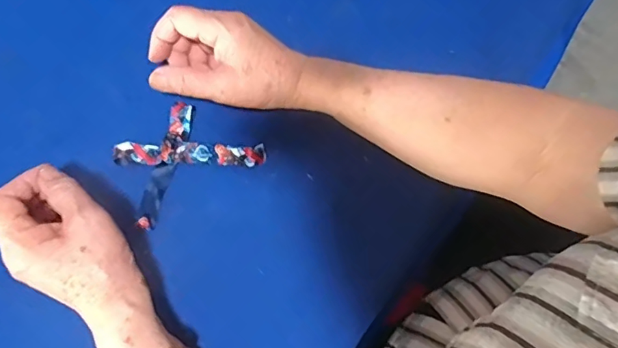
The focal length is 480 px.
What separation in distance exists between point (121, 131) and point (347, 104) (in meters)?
0.22

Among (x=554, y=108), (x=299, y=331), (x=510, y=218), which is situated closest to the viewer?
(x=554, y=108)

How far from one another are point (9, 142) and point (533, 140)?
467 mm

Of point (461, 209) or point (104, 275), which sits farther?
point (461, 209)

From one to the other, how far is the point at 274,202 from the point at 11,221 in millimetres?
207

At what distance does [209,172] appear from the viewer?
444 mm

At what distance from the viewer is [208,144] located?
1.474 feet

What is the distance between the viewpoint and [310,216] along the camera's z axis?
0.45m

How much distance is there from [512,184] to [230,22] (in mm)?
271

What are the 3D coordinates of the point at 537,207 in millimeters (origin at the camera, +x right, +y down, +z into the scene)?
(192, 28, 403)

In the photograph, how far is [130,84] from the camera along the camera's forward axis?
1.545 feet

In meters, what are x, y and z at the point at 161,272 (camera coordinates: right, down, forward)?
(-0.128, 0.085, 0.417)

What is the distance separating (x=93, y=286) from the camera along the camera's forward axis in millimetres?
338

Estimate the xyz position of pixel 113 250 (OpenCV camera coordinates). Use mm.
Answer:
(-142, 55, 349)

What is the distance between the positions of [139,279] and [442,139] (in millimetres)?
265

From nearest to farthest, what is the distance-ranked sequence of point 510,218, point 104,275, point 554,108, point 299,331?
point 104,275
point 554,108
point 299,331
point 510,218

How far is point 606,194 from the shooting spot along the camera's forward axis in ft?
1.07

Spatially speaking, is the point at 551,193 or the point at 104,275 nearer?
the point at 104,275

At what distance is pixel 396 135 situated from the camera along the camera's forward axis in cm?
41.8

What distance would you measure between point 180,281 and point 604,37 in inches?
58.13

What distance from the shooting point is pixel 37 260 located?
33.3cm

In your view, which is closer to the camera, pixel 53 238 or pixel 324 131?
pixel 53 238

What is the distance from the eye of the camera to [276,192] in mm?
447
